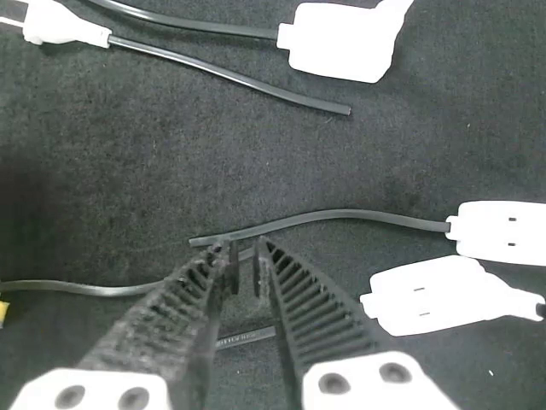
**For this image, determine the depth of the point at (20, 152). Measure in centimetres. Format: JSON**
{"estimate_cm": 20.2}

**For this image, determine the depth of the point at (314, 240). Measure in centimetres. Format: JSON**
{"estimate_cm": 19.7}

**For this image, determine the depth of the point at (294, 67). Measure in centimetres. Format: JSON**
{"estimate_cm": 20.0}

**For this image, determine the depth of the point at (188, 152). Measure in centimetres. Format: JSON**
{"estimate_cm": 20.1}

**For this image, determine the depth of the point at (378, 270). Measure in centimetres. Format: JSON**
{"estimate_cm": 19.5}

